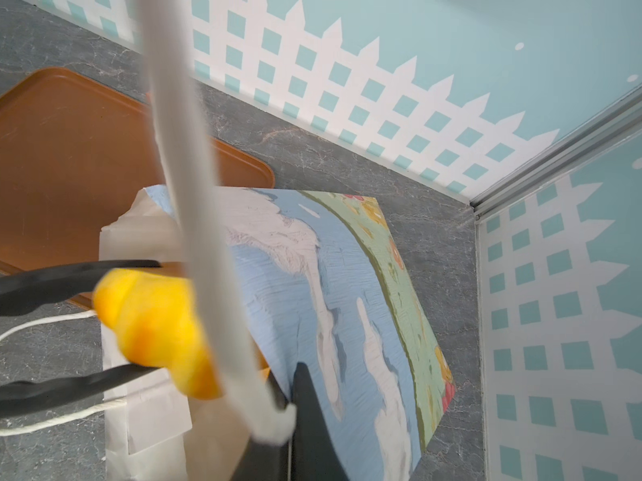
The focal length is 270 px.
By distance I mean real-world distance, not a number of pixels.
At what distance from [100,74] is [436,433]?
0.68 meters

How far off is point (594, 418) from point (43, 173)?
27.27 inches

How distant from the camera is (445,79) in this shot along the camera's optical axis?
16.28 inches

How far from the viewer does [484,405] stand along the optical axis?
1.387ft

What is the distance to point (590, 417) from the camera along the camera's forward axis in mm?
339

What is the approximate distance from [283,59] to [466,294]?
0.47m

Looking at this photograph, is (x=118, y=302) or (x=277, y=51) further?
(x=277, y=51)

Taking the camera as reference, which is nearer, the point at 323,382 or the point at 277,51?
the point at 323,382

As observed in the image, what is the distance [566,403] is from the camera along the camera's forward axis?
364mm

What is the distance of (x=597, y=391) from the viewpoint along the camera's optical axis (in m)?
0.34

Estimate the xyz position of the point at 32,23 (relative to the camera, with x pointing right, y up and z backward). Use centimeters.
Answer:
(-47.2, 33.2, -37.3)

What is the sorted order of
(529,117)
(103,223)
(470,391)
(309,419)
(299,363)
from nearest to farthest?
(309,419) → (299,363) → (103,223) → (470,391) → (529,117)

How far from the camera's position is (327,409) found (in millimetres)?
90

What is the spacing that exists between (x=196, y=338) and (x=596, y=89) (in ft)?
1.79

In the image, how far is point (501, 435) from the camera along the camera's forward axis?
41.5cm

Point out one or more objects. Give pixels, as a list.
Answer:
- paper bag (349, 291)
- white cord handle (181, 166)

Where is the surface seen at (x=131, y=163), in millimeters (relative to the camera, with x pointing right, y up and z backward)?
(-263, 100, -341)

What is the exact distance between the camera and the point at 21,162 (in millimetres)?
292
